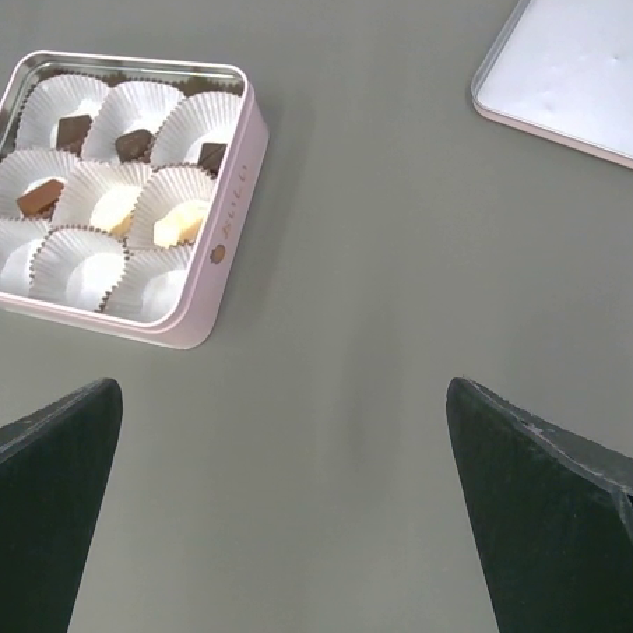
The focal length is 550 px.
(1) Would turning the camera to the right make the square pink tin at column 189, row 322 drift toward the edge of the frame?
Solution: Yes
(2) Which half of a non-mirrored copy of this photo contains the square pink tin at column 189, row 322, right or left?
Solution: Left
